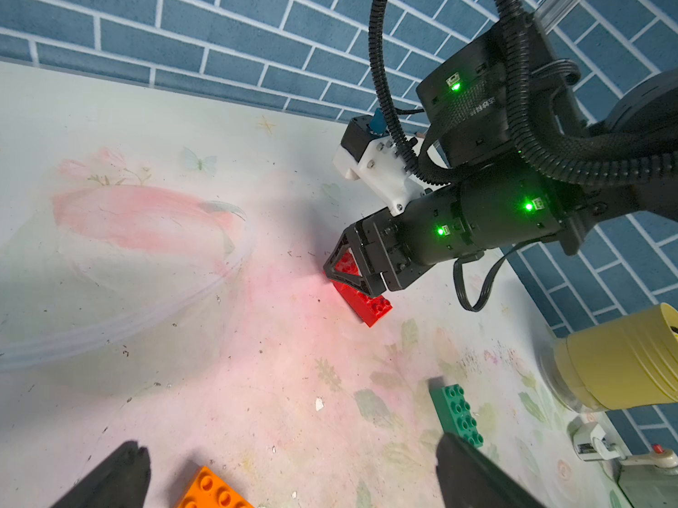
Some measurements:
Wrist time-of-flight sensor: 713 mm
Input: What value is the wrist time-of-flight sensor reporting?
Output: The wrist time-of-flight sensor is reporting 713 mm.
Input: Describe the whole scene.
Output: A black robot arm with green indicator lights has its gripper at a red toy brick on a pale surface printed with faded flowers and leaves. A green brick and an orange brick lie closer to the camera, and a clear plastic container sits on the left. Behind the surface is a blue brick-patterned backdrop with white lines, and a yellow cup-like container stands at the right.
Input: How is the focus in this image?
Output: Mostly sharp, with blurry dark fingertips at the bottom.
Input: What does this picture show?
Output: A black robotic gripper is reaching down to a red toy brick on a pale, floral-patterned surface, with other toy bricks nearby.
Input: Which of these is closer to the viewer: pixel (x=99, y=448) or pixel (x=507, y=462)?
Output: Closer: pixel (x=99, y=448)
Input: Quick one: depth of pixel (x=415, y=58)?
Output: 565 mm.
